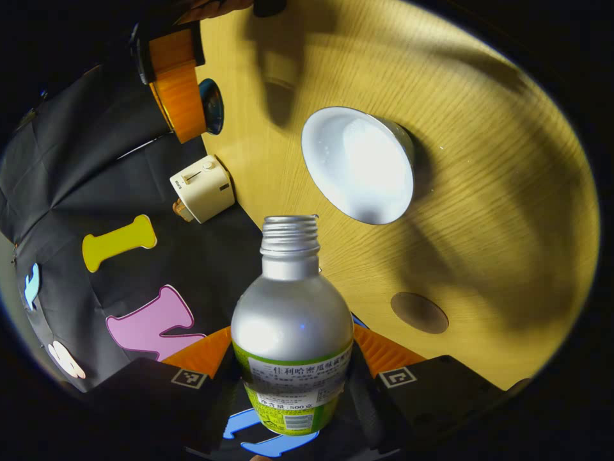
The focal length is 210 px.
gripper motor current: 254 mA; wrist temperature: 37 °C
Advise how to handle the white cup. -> grip it gently and keep it level
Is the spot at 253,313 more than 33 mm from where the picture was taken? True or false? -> True
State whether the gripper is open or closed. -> closed around a bottle
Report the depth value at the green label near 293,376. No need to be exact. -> Approximately 63 mm.
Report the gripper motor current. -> 254 mA
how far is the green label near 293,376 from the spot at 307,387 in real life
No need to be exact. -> approx 10 mm
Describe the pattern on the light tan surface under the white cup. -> wood grain
